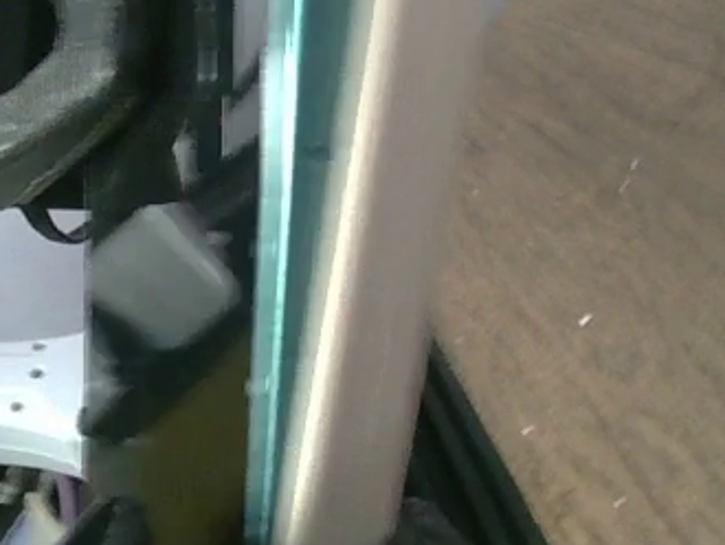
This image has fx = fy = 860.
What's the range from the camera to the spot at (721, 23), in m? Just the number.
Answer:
0.411
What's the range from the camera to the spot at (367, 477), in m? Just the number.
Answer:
0.080
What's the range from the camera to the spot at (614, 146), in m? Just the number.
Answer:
0.434
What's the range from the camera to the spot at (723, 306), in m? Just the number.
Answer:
0.339
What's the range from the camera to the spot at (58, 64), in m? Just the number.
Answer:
0.109
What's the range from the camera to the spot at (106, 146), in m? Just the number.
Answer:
0.116
